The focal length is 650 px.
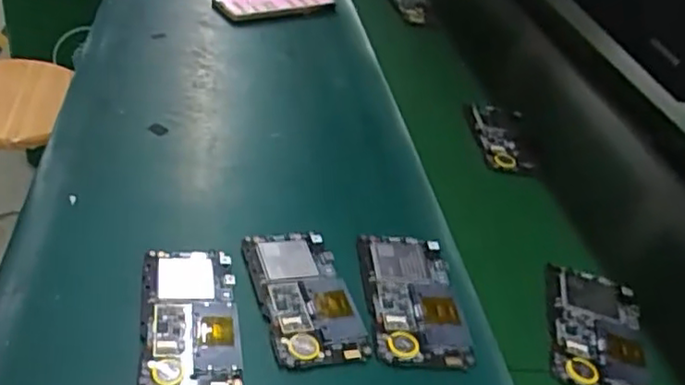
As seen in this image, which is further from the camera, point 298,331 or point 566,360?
point 566,360

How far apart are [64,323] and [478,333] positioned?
28.9 centimetres

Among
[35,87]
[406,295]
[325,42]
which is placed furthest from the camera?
[35,87]

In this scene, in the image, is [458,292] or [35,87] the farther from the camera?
[35,87]

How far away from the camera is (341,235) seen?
0.541m

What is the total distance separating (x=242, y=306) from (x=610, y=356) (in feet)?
0.870

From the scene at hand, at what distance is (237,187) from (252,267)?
4.06 inches

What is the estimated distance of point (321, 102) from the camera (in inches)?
29.37

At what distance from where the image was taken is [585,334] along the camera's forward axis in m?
0.521

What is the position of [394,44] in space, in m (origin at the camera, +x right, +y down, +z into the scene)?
(0.074, -0.224, 1.014)

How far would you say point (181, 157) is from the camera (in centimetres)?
59.9

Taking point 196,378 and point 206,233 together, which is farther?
point 206,233

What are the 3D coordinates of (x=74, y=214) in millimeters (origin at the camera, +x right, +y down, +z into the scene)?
(-222, 18, 510)

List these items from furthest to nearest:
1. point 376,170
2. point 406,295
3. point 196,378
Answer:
point 376,170 → point 406,295 → point 196,378

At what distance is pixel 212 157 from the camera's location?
0.605 metres

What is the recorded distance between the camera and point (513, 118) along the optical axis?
2.548 feet

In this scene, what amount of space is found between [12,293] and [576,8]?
0.874 m

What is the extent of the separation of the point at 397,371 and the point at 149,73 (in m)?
0.478

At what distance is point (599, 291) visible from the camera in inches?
22.23

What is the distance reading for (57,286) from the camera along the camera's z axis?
0.440 meters

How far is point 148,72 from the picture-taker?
75.0 centimetres

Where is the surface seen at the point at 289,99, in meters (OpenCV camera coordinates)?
(-0.061, -0.106, 0.740)

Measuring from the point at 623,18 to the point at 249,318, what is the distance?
2.343 feet
